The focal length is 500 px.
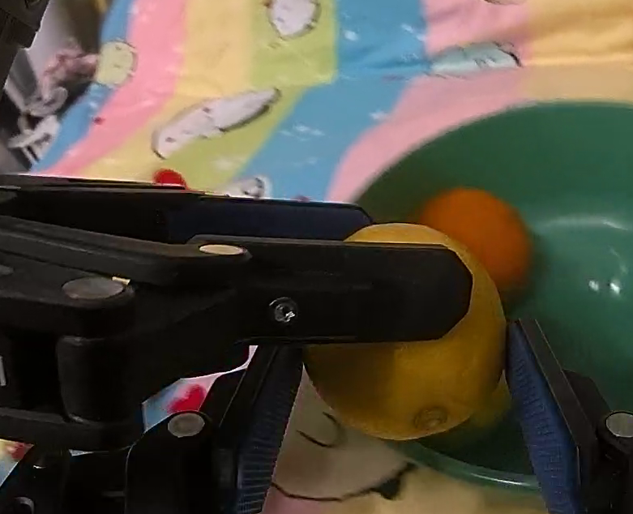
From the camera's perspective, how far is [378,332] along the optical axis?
0.090 metres

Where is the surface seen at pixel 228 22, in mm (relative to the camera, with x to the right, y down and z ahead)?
(-131, -318, 635)

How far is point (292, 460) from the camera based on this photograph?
221 mm

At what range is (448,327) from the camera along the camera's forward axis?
3.77 inches

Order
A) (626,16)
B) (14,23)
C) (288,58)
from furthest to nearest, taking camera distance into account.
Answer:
1. (288,58)
2. (626,16)
3. (14,23)

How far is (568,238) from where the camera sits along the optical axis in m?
0.258

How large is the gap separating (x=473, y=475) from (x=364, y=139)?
0.332 metres

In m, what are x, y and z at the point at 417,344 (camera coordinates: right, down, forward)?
(0.020, 0.018, 0.101)

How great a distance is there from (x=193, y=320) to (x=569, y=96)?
0.416 metres

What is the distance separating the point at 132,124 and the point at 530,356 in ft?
2.197

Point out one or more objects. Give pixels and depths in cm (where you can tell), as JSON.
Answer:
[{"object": "large yellow citrus fruit", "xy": [407, 390], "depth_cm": 10.3}, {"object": "orange", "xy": [479, 241]}]

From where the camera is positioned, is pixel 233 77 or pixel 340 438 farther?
pixel 233 77

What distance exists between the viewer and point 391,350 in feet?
0.333

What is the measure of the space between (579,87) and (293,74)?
0.362m

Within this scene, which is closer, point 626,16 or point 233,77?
point 626,16

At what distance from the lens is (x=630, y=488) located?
0.058m

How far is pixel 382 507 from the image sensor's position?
0.194 metres

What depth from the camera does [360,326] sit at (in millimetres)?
88
